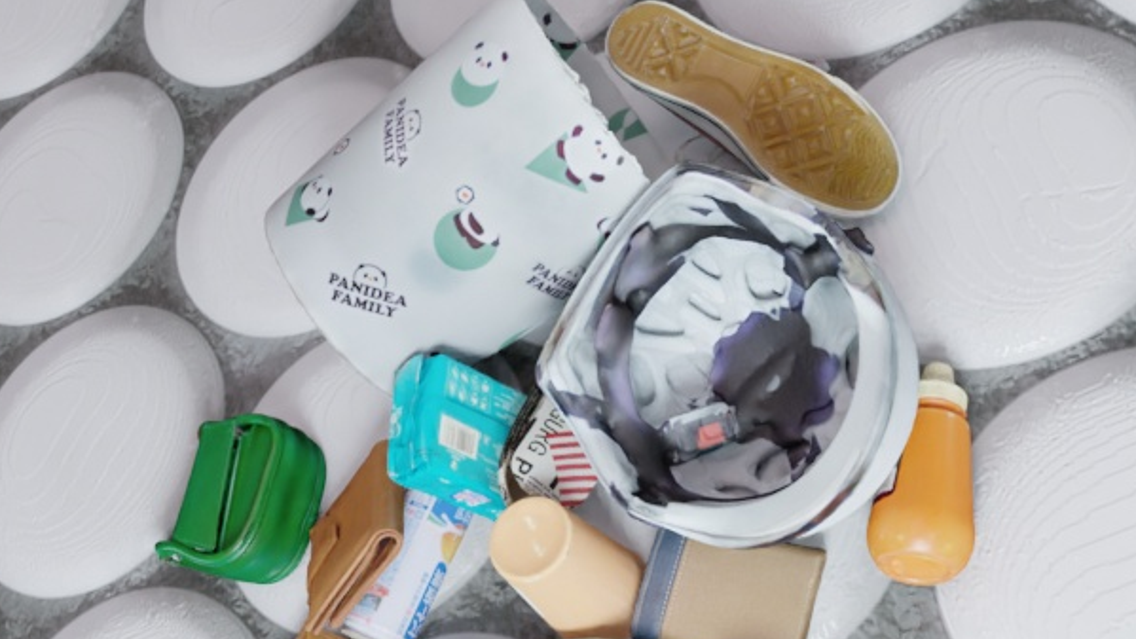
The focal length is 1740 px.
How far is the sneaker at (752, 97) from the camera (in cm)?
126.4
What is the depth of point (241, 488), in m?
1.32
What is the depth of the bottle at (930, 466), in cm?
111.0
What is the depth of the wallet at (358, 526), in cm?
126.0
